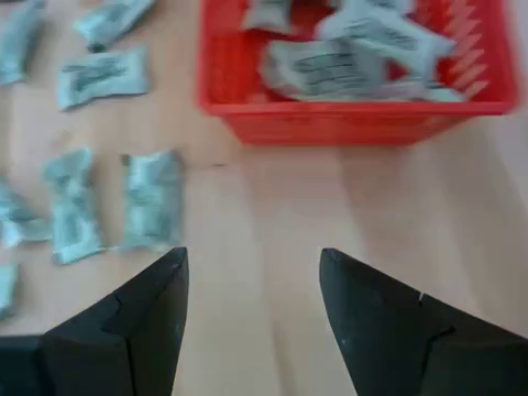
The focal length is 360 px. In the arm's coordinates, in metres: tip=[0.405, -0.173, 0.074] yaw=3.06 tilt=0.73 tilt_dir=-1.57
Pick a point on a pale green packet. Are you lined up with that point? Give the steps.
Pale green packet: pixel (67, 171)
Where the gripper would land if lowered straight down: (254, 289)
Gap right in the image ≈ -0.097 m
Gap up in the image ≈ 0.061 m
Image right, in the arm's axes = (cos(yaw), sin(yaw)) = (cos(3.06), sin(3.06)) = (-0.997, 0.082)
Image up, in the arm's axes = (-sin(yaw), cos(yaw)) = (-0.082, -0.997)
Move = gap right × image right + gap up × image up = -0.097 × (-0.997, 0.082) + 0.061 × (-0.082, -0.997) = (0.092, -0.069) m
Target = tip + move = (0.405, -0.173) + (0.092, -0.069) = (0.497, -0.242) m
Length of the move = √(0.092² + (-0.069)²) = 0.115 m
Lined up (within 0.02 m)? 0.115 ≥ 0.02, so no
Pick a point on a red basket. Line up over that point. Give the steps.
Red basket: pixel (270, 120)
Where the gripper would land if lowered straight down: (254, 289)
Gap right in the image ≈ 0.007 m
Gap up in the image ≈ 0.059 m
Image right, in the arm's axes = (cos(yaw), sin(yaw)) = (cos(3.06), sin(3.06)) = (-0.997, 0.082)
Image up, in the arm's axes = (-sin(yaw), cos(yaw)) = (-0.082, -0.997)
Move = gap right × image right + gap up × image up = 0.007 × (-0.997, 0.082) + 0.059 × (-0.082, -0.997) = (-0.012, -0.058) m
Target = tip + move = (0.405, -0.173) + (-0.012, -0.058) = (0.393, -0.231) m
Length of the move = √((-0.012)² + (-0.058)²) = 0.059 m
Lined up already (within 0.02 m)? 0.059 ≥ 0.02, so no
